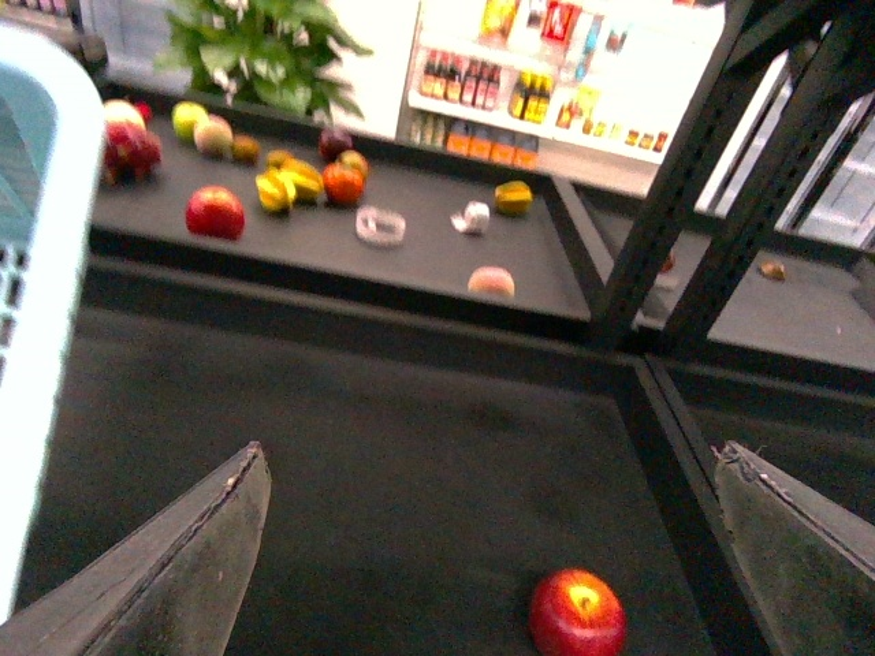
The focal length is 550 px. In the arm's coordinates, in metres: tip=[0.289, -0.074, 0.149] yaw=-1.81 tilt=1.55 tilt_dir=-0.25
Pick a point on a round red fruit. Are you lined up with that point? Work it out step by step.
Round red fruit: pixel (577, 610)
Going straight down, the gripper lands: below the picture
Offset right in the picture ≈ 0.187 m
Offset up in the picture ≈ 0.202 m
Picture right, in the arm's axes = (cos(yaw), sin(yaw)) = (cos(-1.81), sin(-1.81)) = (-0.237, -0.972)
Picture up, in the arm's axes = (-sin(yaw), cos(yaw)) = (0.972, -0.237)
Move = offset right · picture right + offset up · picture up = 0.187 · (-0.237, -0.972) + 0.202 · (0.972, -0.237) = (0.152, -0.230) m
Target = tip + move = (0.289, -0.074) + (0.152, -0.230) = (0.441, -0.304) m
Length of the move = √(0.152² + (-0.230)²) = 0.276 m
Lined up (within 0.02 m)? 0.276 ≥ 0.02, so no
